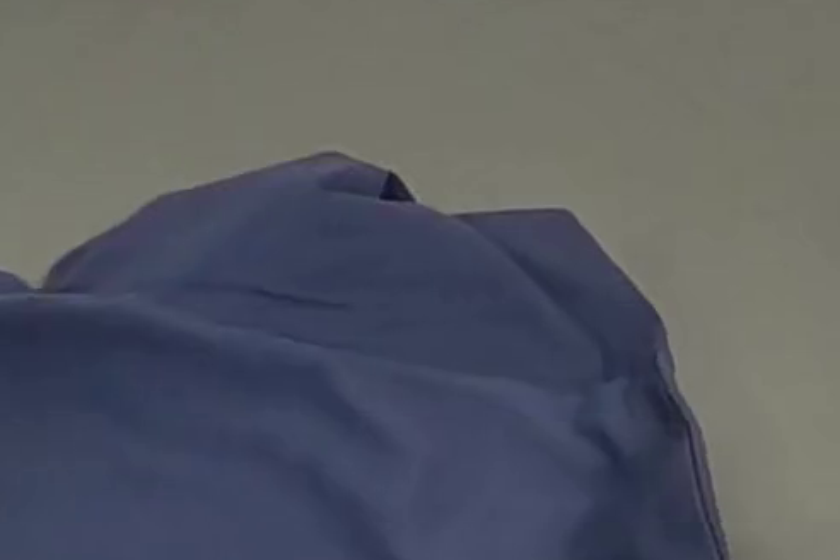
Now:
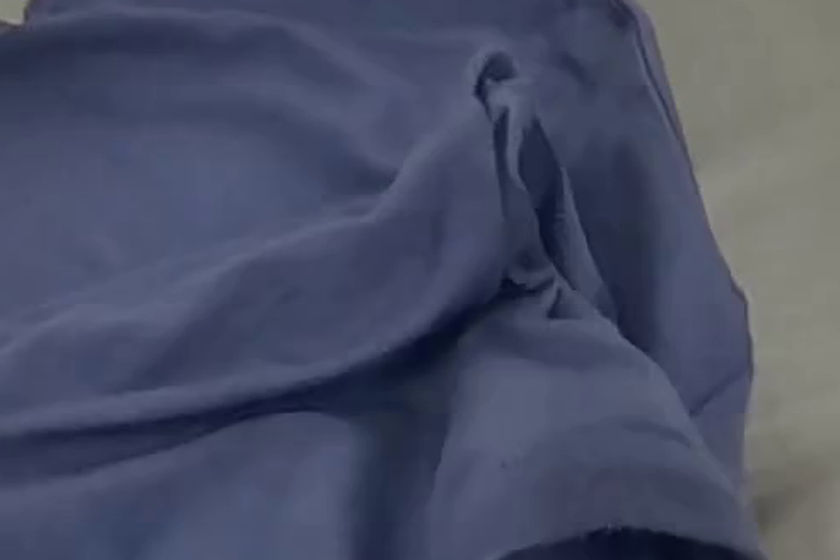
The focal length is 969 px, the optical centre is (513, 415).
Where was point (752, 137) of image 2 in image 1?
out of view
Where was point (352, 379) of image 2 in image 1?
out of view
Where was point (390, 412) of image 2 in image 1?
out of view
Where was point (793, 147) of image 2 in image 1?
out of view
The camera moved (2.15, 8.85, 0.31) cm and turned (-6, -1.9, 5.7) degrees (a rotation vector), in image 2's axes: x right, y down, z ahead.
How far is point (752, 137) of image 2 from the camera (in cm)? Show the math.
Same point in image 1: out of view, so can't triangulate
Depth by eye ≈ 25.1 cm
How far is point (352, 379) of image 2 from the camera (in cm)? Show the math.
Same point in image 1: out of view, so can't triangulate
Depth by eye ≈ 19.0 cm
